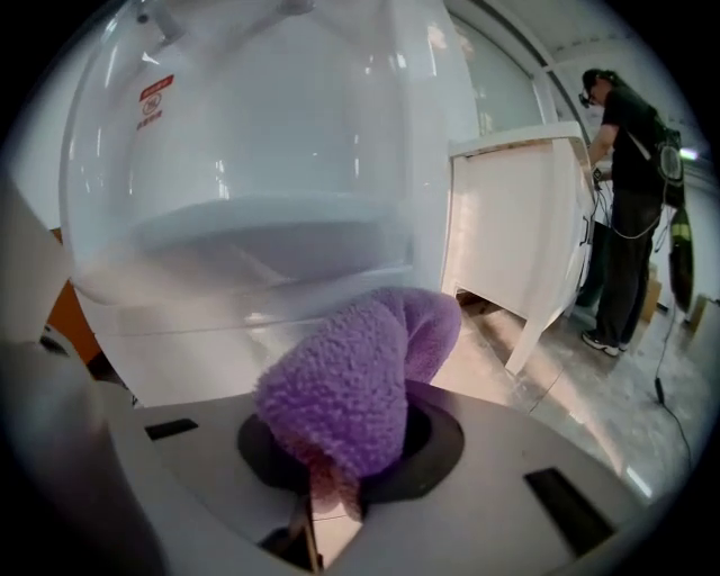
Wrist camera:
Estimate how far from the lens the spot at <493, 233> is. Roughly is fine.

0.50 m

What's the camera depth reading for the spot at <482, 206>? Roughly is fine.

0.52 m

How far is the spot at <451, 143> to the spot at <477, 232>? Roughly is fine.

0.39 m

Note to self: check how much farther the spot at <477, 232> is from the camera than the spot at <500, 367>. Roughly is fine.

0.10 m

how far away is the spot at <451, 143> from the camera in this shot
Roughly is fine.

0.51 m

